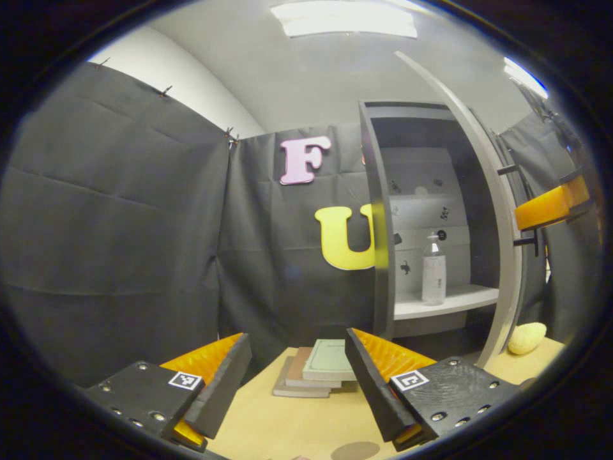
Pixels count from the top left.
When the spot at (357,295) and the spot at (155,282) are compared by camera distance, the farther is the spot at (357,295).
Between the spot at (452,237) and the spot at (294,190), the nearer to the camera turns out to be the spot at (452,237).
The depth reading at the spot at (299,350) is 74 cm.
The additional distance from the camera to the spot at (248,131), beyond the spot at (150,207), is 153 cm.
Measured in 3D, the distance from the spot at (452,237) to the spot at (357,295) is 50 cm.
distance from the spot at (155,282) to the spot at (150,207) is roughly 36 cm
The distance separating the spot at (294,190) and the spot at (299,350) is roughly 90 cm.
